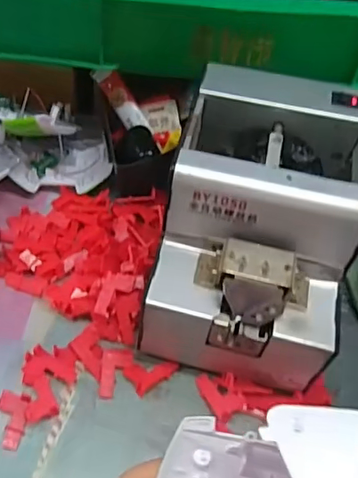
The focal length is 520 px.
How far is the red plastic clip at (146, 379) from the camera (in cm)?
39.2
